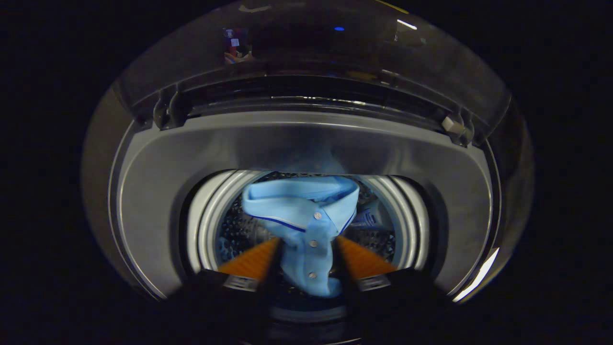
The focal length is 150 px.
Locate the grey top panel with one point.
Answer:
(296, 139)

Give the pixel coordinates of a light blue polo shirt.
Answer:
[306,225]

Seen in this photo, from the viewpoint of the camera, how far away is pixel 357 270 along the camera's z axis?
0.087 metres

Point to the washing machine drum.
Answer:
(230,230)

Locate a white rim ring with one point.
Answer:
(210, 215)

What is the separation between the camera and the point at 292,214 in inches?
5.45
